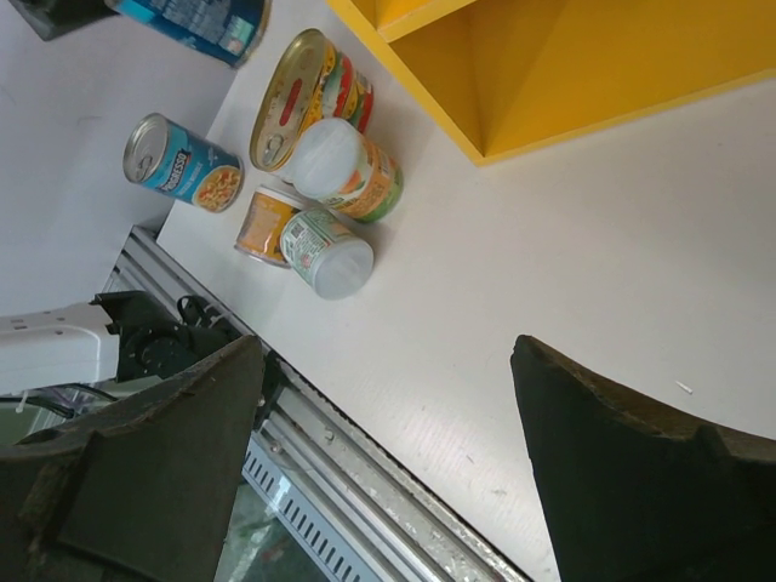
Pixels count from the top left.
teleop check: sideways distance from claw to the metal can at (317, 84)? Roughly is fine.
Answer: left by 7 cm
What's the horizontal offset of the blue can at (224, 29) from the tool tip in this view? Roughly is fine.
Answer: left by 14 cm
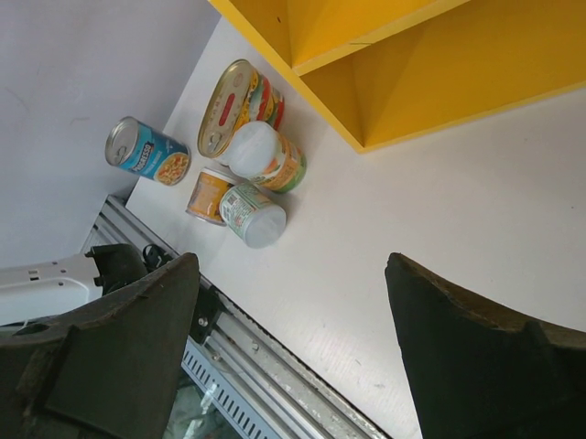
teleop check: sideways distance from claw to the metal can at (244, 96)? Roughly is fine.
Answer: left by 7 cm
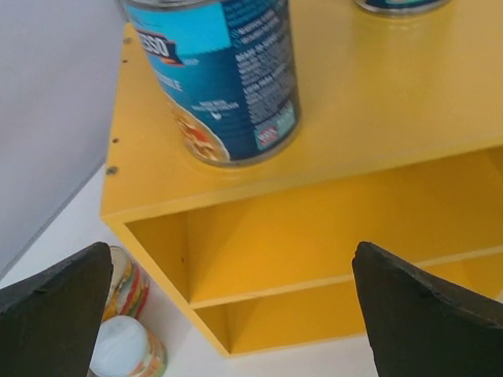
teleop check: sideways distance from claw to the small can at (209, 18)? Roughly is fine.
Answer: left by 1 cm
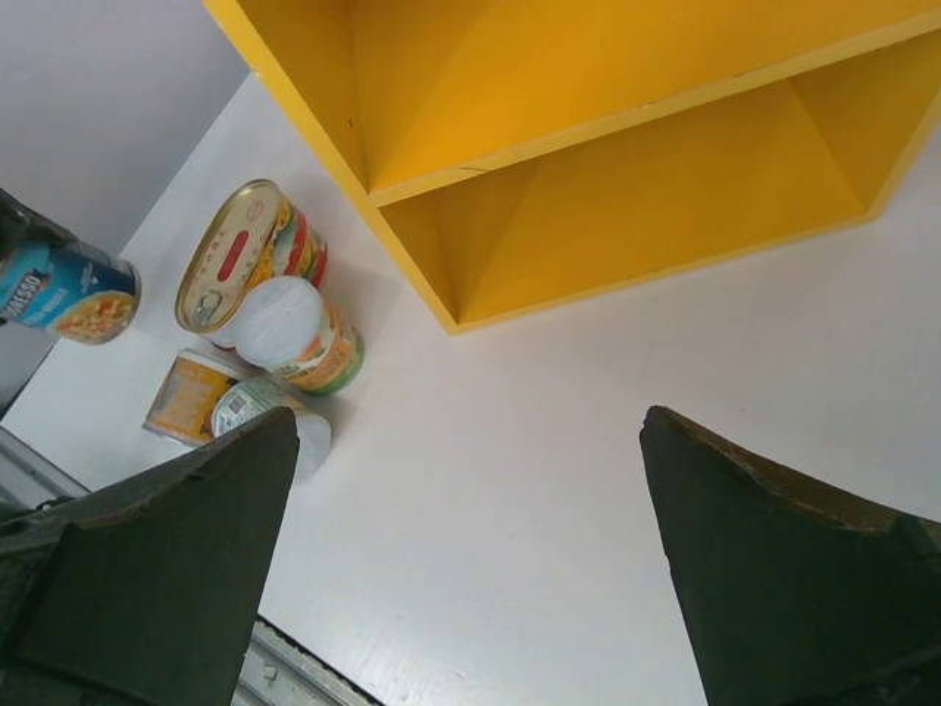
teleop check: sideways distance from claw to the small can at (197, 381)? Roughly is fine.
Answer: left by 23 cm
